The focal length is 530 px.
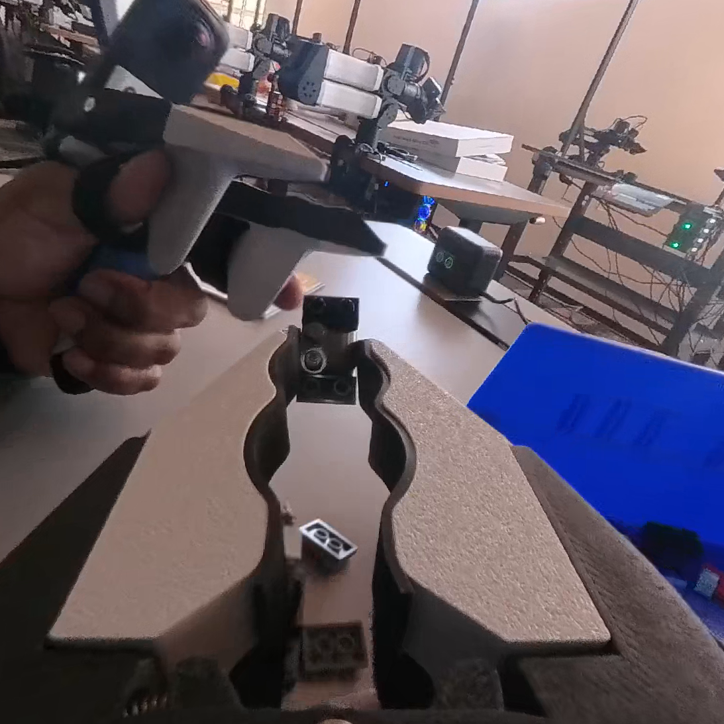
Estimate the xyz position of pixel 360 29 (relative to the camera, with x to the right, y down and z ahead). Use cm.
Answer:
(-4.8, -299.4, 497.7)

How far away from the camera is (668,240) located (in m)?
2.485

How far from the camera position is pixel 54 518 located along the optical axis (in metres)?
0.076

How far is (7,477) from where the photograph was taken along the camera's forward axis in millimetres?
219

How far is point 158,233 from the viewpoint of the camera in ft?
0.649

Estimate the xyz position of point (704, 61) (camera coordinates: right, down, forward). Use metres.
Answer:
(1.940, -1.711, 3.252)

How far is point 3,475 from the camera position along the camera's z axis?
8.64 inches

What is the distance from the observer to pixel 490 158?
6.042 feet

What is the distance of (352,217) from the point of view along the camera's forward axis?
0.738 feet

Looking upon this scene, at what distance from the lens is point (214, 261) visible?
253mm

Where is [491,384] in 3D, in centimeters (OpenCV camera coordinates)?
(6.8, 1.2, 29.0)

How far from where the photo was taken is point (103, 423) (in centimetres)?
26.8
